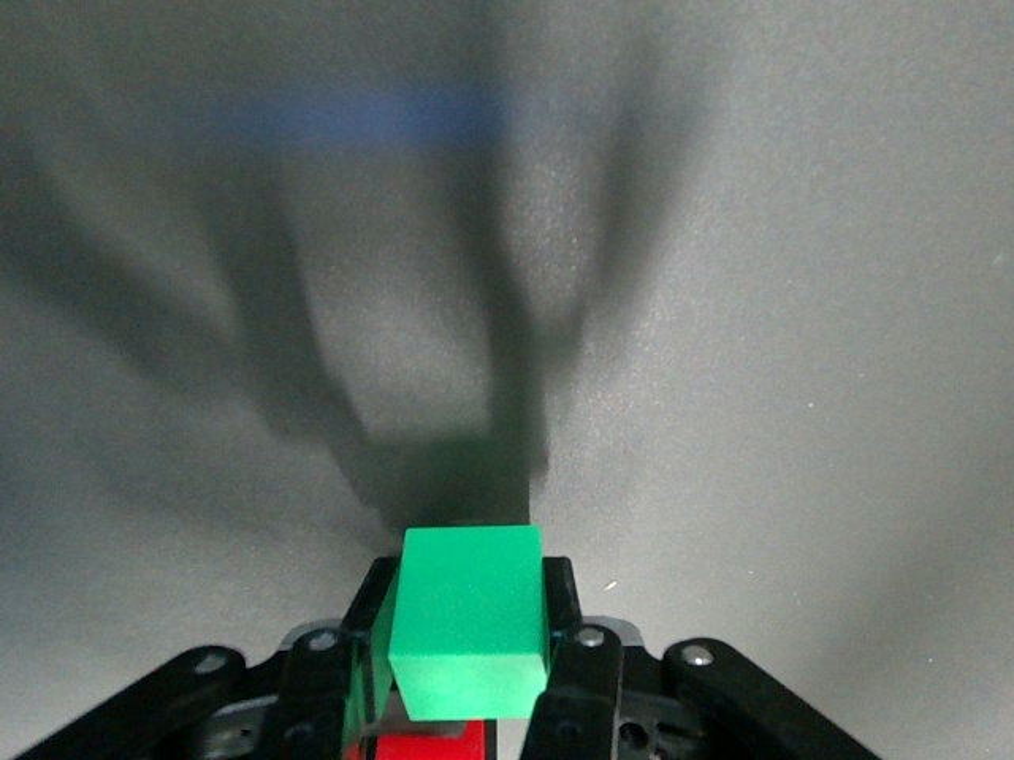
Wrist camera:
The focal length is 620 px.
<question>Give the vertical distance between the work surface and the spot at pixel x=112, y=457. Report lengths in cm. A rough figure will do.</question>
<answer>It's 0 cm up.</answer>
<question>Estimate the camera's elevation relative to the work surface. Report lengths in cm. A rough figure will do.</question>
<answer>The camera is at 11 cm.</answer>
